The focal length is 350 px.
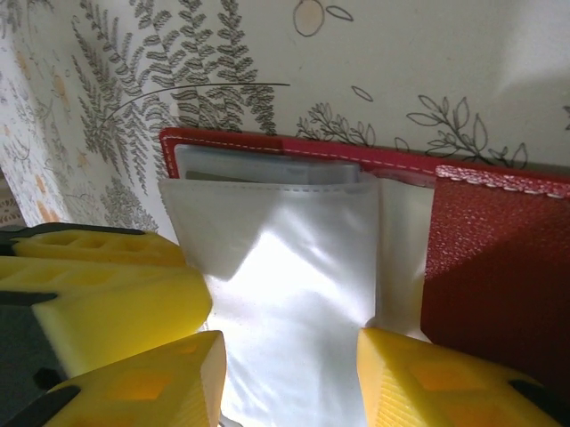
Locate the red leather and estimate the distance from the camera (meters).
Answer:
(499, 258), 0.065 meters

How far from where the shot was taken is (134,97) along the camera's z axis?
0.144 metres

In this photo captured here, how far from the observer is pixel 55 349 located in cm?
7.6

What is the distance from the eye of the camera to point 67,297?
0.256ft

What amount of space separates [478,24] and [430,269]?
47 millimetres

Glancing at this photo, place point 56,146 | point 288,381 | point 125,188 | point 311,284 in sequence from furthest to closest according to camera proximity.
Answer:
point 56,146 > point 125,188 > point 288,381 > point 311,284

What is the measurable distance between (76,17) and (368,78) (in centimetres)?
14.7

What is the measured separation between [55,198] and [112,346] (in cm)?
27.8

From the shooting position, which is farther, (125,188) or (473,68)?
(125,188)

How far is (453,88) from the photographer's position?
6.4 cm

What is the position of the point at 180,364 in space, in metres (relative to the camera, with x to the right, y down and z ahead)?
(-0.022, 0.031, 0.071)

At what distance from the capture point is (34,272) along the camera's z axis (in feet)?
0.296

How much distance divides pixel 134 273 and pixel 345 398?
0.253 ft

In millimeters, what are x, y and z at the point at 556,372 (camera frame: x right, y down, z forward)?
(51, 30, 66)

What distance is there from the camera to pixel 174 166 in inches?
5.36

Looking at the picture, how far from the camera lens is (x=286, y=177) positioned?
9.0 centimetres

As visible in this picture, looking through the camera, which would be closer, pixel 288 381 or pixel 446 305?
pixel 446 305

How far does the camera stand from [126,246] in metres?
0.119
